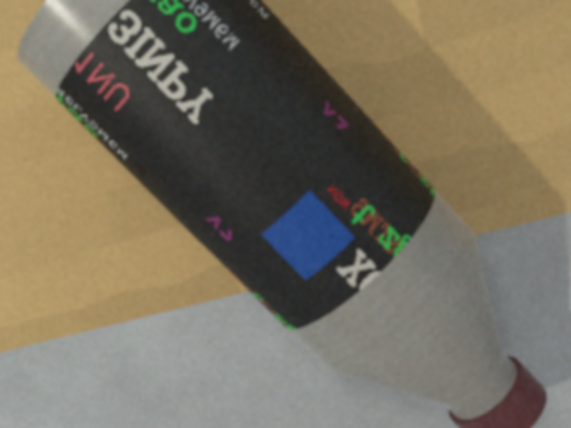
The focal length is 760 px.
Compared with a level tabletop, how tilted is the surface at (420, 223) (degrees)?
49 deg

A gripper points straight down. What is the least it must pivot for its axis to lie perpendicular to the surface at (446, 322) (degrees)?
34 deg

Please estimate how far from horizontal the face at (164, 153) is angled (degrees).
25 deg

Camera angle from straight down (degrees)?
15 deg

